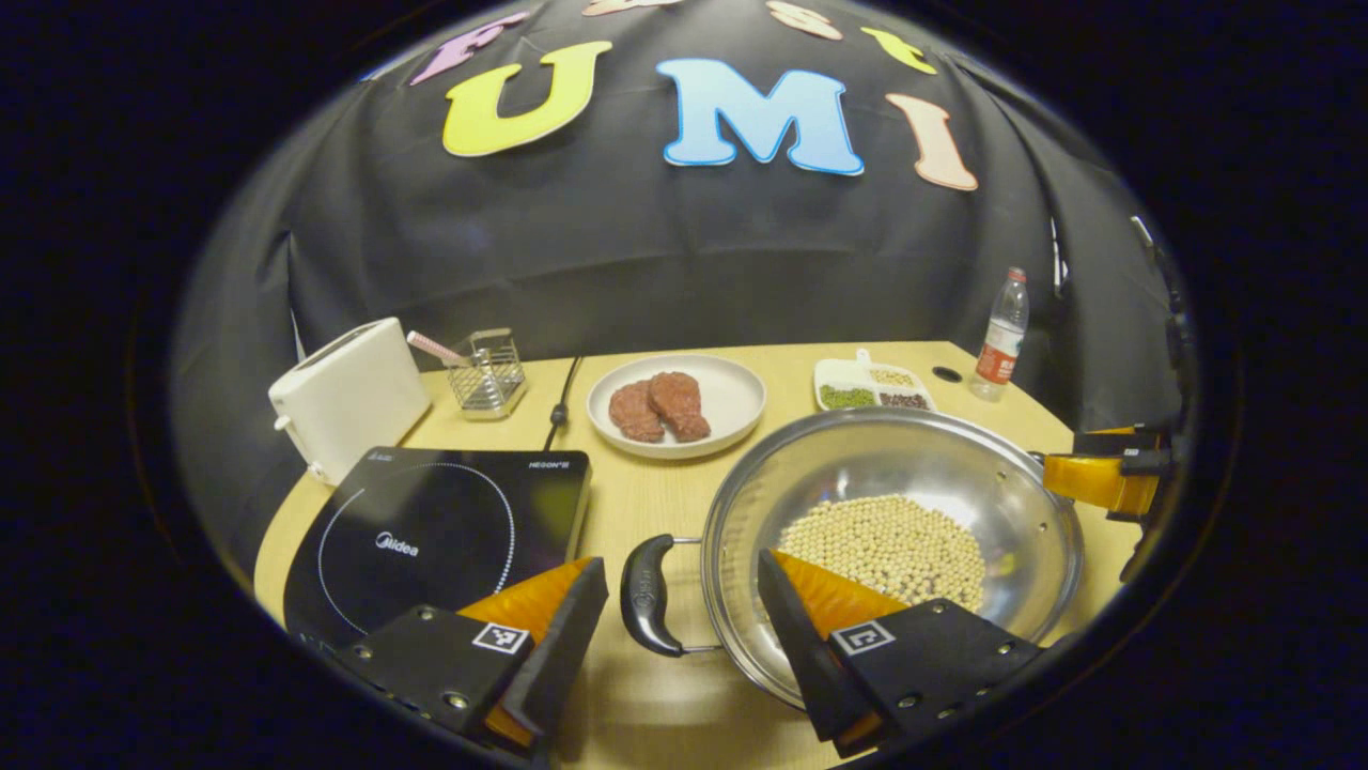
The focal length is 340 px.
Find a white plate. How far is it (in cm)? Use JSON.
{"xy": [729, 383], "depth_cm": 45.7}
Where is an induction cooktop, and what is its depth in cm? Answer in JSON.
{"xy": [444, 522], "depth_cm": 19.1}
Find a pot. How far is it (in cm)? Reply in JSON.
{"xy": [852, 452], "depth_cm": 25.4}
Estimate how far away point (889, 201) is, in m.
0.461
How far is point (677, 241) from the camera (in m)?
0.516
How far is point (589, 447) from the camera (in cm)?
36.4
